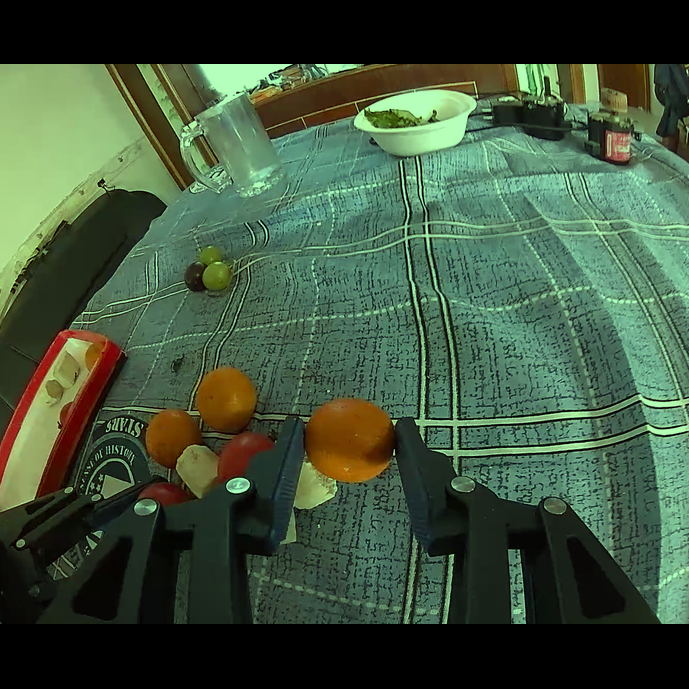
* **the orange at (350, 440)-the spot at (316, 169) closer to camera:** The orange at (350, 440).
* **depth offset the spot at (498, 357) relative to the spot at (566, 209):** -0.049 meters.
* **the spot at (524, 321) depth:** 0.153 meters.
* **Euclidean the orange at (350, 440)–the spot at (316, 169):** 0.389 meters.
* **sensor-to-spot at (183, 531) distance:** 0.063 meters.
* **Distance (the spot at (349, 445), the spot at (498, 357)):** 0.088 meters.
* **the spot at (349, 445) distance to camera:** 0.109 meters.
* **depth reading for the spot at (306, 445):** 0.117 meters.
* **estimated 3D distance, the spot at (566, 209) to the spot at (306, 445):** 0.257 meters.
